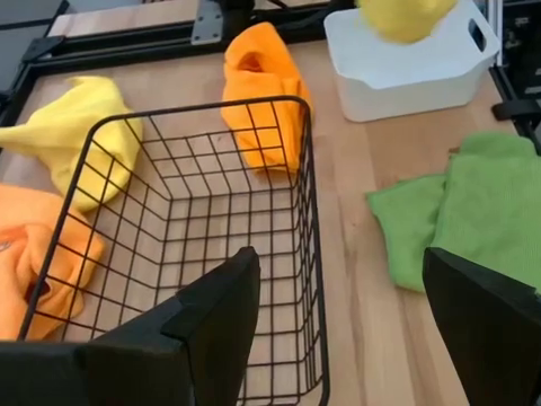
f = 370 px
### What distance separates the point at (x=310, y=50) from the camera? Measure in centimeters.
58.3 centimeters

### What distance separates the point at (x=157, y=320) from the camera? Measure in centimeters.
6.7 centimeters

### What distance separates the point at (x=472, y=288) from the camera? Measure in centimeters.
7.4 centimeters

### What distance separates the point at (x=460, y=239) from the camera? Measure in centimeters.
33.4 centimeters

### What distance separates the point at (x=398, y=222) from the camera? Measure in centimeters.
36.5 centimeters

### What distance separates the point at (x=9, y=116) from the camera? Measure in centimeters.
60.6 centimeters

